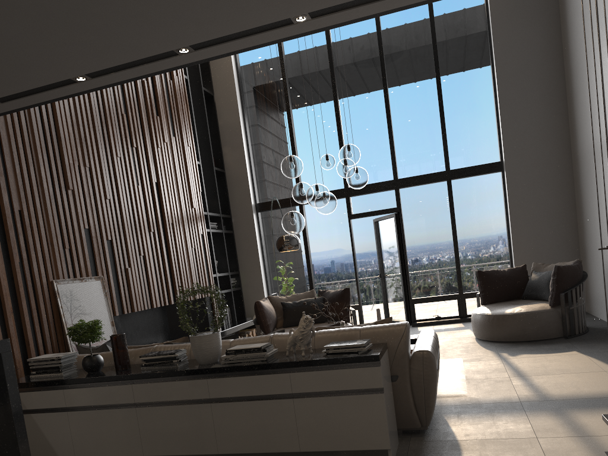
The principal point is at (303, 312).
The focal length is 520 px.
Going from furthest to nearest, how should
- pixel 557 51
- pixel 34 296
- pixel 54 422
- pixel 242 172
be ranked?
pixel 242 172
pixel 557 51
pixel 34 296
pixel 54 422

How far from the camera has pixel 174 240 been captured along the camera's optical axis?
7.14 metres

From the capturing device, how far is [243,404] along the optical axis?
3.37 metres

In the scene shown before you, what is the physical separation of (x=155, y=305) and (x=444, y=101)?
226 inches

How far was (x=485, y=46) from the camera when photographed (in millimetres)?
8278

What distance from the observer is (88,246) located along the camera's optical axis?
5.42 metres

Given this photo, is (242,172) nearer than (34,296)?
No

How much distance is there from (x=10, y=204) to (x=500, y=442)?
14.3 ft

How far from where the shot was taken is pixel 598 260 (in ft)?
23.2

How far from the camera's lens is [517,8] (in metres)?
7.86

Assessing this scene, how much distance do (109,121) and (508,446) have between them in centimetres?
536

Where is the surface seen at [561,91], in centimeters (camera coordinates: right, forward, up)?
(388, 783, 334)

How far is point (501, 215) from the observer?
8.52 metres

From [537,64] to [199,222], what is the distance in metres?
5.66

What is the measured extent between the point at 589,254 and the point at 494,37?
3623 millimetres

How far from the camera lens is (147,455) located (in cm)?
362

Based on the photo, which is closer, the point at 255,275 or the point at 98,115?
the point at 98,115

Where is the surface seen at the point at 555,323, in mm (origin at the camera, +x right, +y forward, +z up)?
(3013, 6226, -128)

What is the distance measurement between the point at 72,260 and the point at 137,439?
238 centimetres

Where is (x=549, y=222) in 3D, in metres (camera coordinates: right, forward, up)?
(3.82, 8.10, 1.40)

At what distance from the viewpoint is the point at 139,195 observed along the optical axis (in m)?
6.40

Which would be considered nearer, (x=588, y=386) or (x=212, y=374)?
(x=212, y=374)

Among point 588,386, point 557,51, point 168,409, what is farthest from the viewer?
point 557,51
